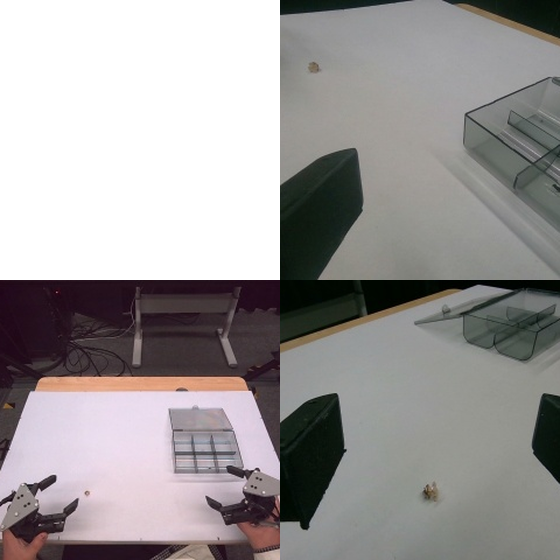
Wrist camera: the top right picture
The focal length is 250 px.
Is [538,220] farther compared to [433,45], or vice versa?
[433,45]

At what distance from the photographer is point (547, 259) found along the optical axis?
157 mm

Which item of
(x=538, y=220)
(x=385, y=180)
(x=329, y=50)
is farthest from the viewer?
(x=329, y=50)

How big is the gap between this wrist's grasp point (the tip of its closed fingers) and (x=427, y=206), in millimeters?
96

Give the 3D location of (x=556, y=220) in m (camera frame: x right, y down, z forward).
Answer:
(0.097, 0.058, 0.168)

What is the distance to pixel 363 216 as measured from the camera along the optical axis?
7.46 inches

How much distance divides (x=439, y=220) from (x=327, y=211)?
0.407ft

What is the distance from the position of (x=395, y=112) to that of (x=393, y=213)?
128mm

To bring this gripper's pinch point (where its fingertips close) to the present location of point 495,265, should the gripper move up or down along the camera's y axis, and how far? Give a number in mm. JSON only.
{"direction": "down", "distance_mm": 74}

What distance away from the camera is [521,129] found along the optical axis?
0.24 metres

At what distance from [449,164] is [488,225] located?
66 millimetres

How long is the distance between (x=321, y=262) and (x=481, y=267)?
0.388ft

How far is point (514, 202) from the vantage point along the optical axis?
19.1 centimetres

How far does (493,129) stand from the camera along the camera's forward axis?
242 millimetres

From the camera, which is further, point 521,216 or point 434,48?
point 434,48

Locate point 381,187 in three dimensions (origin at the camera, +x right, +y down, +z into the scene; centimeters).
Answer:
(-2.9, 3.8, 20.9)

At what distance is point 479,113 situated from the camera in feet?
0.70

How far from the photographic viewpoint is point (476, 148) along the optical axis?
214 millimetres

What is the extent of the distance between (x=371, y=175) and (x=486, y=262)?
0.11 metres

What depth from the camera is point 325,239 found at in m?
0.07

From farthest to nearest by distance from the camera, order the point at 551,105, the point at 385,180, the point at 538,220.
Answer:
the point at 551,105 > the point at 385,180 > the point at 538,220

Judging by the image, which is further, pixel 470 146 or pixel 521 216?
pixel 470 146

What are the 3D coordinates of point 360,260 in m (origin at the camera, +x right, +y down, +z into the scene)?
(-0.037, 0.076, 0.165)

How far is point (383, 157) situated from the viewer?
0.770ft

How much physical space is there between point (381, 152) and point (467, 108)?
0.11m

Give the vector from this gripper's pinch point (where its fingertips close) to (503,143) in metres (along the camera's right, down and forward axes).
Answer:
(0.035, -0.004, 0.067)

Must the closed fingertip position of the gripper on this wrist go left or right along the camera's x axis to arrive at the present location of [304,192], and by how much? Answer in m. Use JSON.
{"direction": "left", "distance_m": 0.052}
